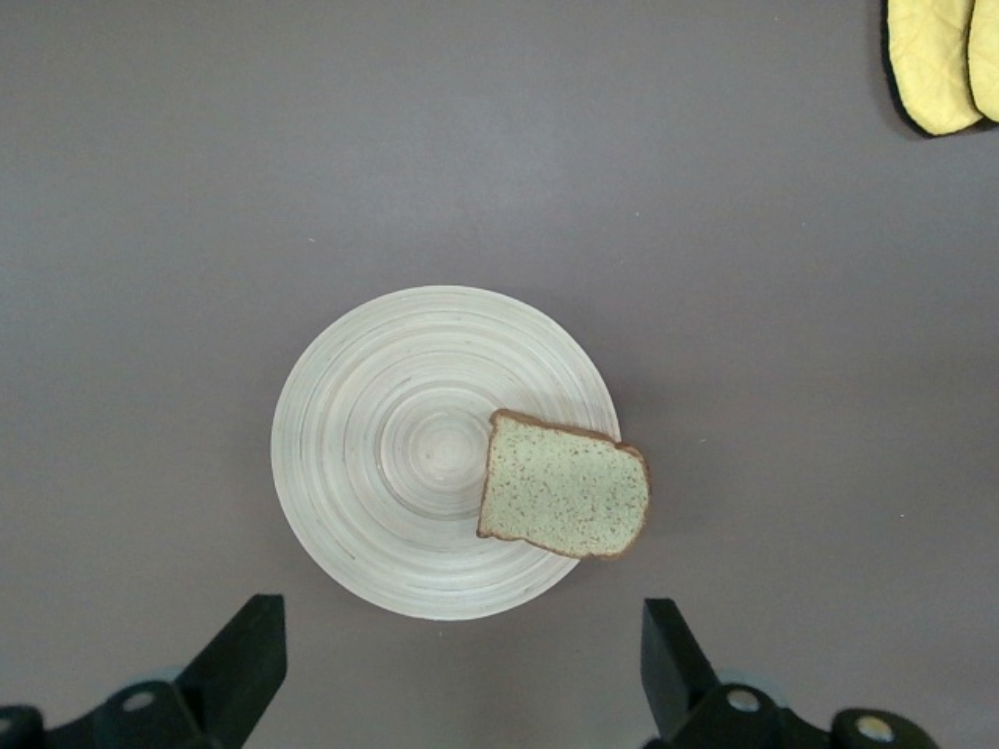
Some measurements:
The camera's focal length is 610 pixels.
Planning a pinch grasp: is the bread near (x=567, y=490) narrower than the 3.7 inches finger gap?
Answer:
no
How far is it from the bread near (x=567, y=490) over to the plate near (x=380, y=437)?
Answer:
6.8 inches
